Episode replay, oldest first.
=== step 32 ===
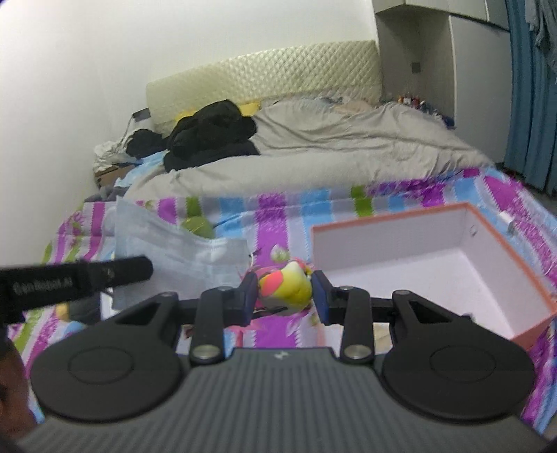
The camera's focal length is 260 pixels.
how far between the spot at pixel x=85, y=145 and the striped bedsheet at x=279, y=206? 1.747 m
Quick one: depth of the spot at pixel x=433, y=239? 0.474 m
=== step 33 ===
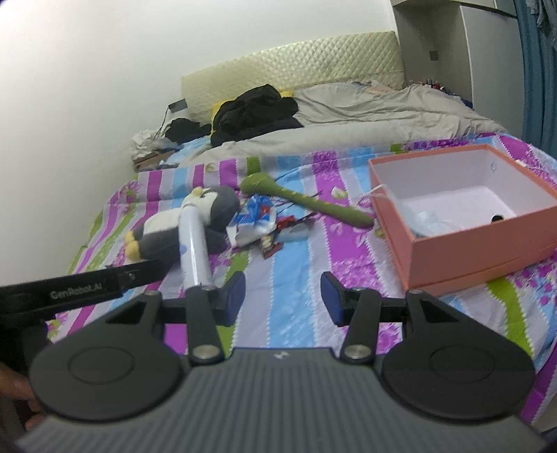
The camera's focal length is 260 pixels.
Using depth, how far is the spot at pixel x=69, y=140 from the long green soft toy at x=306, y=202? 1.514 m
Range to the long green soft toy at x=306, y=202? 0.648 m
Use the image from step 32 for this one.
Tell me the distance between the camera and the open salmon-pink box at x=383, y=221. 0.459 m
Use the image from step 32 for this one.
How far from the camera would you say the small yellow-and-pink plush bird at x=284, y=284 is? 0.131 m
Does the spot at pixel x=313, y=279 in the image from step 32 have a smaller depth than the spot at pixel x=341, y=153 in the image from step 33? yes
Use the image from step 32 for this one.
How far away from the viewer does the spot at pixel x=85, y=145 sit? 1.489 m
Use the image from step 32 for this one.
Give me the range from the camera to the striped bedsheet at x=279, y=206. 0.701 m
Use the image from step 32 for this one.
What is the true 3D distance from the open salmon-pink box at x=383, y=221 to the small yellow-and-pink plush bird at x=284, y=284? 0.378 m
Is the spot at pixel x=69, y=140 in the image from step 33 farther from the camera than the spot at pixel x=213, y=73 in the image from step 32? no
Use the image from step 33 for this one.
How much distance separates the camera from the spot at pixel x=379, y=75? 1.782 m
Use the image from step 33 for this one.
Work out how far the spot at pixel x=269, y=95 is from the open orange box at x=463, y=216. 1.074 m
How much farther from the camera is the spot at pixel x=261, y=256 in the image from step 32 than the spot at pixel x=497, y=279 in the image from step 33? 0.274 m
